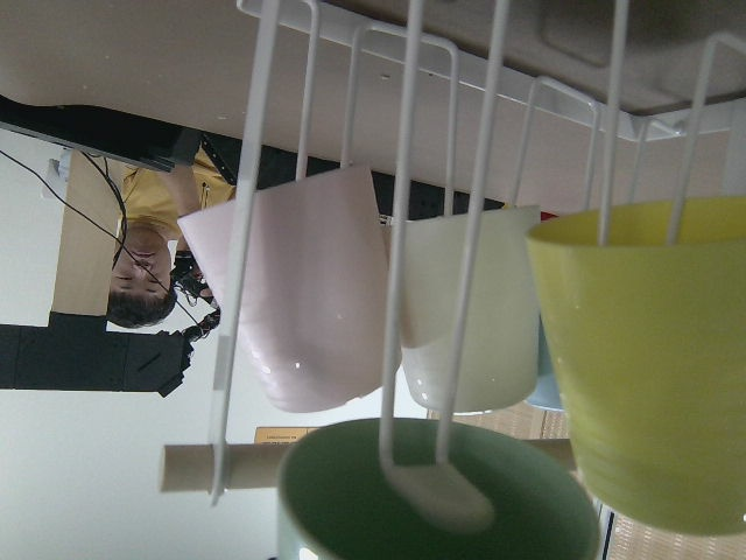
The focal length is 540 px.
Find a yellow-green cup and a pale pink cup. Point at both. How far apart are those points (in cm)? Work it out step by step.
Yellow-green cup: pixel (647, 362), depth ≈ 13.4 cm
Pale pink cup: pixel (298, 303), depth ≈ 18.3 cm
Gap in the image plane ≈ 9.4 cm
Depth gap = 18.3 − 13.4 = 4.9 cm
Total distance = √(gap in the image plane² + depth gap²) = √(9.4² + 4.9²) = 10.6 cm
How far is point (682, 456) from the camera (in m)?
0.14
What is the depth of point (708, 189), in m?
0.45
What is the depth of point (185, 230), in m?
0.19
